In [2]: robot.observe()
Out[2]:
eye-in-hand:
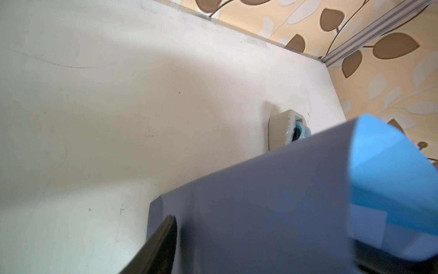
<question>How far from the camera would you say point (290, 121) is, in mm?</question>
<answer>283</answer>
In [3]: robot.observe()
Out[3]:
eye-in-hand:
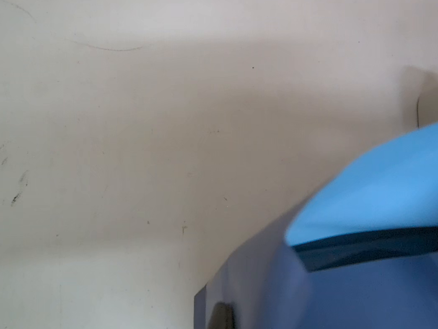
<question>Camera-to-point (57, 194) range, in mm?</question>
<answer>228</answer>
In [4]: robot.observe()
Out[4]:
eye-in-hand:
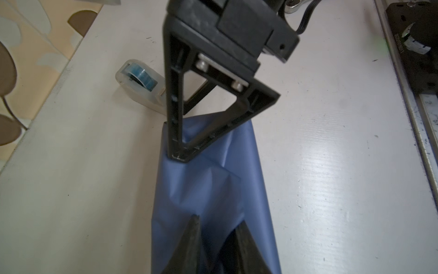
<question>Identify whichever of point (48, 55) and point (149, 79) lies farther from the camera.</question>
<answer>point (48, 55)</answer>
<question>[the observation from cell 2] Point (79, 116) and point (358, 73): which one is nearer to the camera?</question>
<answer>point (79, 116)</answer>
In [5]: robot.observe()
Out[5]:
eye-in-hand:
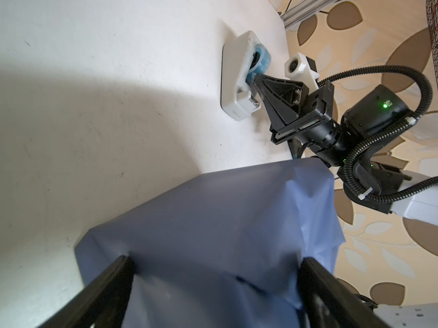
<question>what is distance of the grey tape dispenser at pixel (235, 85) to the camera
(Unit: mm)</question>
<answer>262</answer>
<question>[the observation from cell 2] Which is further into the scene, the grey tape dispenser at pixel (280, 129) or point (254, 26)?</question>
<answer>point (254, 26)</answer>
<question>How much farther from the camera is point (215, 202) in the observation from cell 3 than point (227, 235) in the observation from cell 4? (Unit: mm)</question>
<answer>163</answer>
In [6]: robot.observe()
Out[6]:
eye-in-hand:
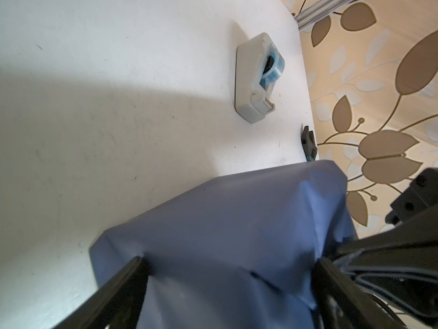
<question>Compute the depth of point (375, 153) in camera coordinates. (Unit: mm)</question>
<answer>536</answer>
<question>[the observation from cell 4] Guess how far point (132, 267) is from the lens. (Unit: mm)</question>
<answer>213</answer>
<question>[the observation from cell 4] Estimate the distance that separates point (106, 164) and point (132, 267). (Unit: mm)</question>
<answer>160</answer>
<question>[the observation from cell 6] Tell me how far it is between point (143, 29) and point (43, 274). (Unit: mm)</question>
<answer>195</answer>
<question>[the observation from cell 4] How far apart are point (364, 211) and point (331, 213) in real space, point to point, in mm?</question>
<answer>40</answer>
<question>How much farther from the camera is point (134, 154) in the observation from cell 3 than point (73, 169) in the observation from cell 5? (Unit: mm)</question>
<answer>118</answer>
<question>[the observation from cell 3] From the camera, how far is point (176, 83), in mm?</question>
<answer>272</answer>
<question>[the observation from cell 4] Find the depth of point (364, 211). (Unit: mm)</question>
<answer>202</answer>
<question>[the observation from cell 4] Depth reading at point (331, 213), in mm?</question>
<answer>206</answer>
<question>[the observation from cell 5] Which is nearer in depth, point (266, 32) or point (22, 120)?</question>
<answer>point (22, 120)</answer>
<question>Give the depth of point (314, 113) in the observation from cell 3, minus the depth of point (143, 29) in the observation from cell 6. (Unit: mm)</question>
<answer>101</answer>
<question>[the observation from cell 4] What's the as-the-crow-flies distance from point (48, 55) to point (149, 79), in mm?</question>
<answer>329</answer>
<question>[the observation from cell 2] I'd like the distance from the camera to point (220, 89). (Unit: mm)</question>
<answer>288</answer>
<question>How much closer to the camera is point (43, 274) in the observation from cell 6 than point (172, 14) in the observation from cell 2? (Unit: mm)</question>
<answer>165</answer>
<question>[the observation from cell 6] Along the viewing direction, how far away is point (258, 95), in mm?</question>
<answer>254</answer>
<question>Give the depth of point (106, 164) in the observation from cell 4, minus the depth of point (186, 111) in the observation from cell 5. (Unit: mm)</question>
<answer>60</answer>
